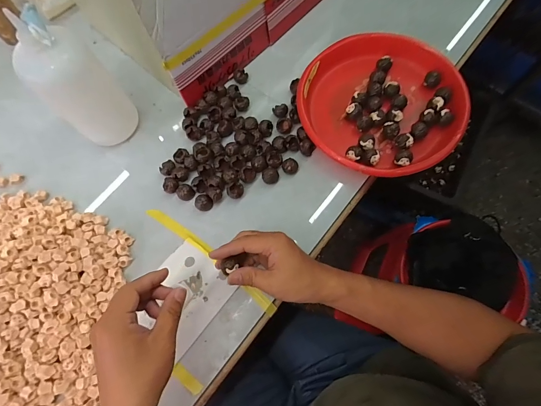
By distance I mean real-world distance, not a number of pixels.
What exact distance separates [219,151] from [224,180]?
48 millimetres

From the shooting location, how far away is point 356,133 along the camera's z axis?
49.6 cm

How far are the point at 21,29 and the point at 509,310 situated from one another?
0.905m

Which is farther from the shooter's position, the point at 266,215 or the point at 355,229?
the point at 355,229

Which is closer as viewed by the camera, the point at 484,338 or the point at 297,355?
the point at 484,338

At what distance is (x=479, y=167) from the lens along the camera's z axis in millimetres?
1150

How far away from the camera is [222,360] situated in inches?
16.38

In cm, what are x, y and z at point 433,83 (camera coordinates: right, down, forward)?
(25.4, -18.6, 49.4)

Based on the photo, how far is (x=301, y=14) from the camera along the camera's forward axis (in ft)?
1.895

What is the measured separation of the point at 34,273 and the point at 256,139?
0.365 meters

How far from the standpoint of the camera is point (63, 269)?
0.432 meters

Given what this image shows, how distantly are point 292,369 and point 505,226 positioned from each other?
3.359ft

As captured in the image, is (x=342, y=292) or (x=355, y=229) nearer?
(x=342, y=292)

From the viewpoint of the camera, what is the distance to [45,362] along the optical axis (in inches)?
15.86

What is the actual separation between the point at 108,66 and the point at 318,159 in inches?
17.52

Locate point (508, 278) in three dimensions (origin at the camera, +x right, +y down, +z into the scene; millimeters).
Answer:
(459, 146, 613)

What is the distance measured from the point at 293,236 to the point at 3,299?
40.0cm

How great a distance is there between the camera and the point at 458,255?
62.9 centimetres

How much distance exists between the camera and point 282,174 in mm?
490

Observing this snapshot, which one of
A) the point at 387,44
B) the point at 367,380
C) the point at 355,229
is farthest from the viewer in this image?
the point at 355,229

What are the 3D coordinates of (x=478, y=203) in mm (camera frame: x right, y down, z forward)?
(743, 0, 1135)

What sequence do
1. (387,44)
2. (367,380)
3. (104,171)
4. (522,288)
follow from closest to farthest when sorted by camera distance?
(367,380) < (387,44) < (104,171) < (522,288)

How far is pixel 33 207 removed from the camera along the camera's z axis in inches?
19.07
